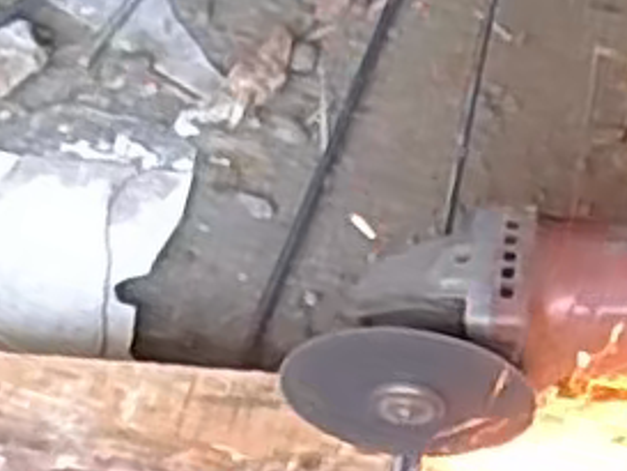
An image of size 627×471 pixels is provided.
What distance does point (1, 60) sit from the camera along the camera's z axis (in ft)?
2.91

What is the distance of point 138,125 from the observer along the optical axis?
0.85m

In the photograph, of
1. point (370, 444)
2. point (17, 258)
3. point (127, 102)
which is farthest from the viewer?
point (127, 102)

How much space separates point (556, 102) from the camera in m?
0.82

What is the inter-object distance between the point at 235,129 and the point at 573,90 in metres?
0.21

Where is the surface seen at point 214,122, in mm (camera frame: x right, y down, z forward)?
(-60, -69, 845)

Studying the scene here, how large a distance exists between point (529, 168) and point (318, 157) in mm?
127

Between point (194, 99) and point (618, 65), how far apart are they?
0.871 ft

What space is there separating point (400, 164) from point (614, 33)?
0.545 feet

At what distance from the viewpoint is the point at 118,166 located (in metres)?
0.83

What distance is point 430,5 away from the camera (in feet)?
2.89

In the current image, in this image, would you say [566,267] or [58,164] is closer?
[566,267]

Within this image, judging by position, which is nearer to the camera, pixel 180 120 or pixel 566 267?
pixel 566 267

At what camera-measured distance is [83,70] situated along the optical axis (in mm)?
900

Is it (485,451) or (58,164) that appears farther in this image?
(58,164)

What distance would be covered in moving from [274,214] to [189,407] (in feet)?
0.64

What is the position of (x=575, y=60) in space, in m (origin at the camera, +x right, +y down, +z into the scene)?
(0.163, -0.109, 0.839)

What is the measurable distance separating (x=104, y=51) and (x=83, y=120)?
0.06m

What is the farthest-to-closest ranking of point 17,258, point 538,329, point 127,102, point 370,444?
point 127,102, point 17,258, point 370,444, point 538,329

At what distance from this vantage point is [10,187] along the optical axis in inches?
32.65

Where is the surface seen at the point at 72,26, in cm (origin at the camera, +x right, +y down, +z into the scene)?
(-15.9, -13.8, 92.1)

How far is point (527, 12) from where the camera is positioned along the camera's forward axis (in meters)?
0.87

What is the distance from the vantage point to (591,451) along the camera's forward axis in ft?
1.84
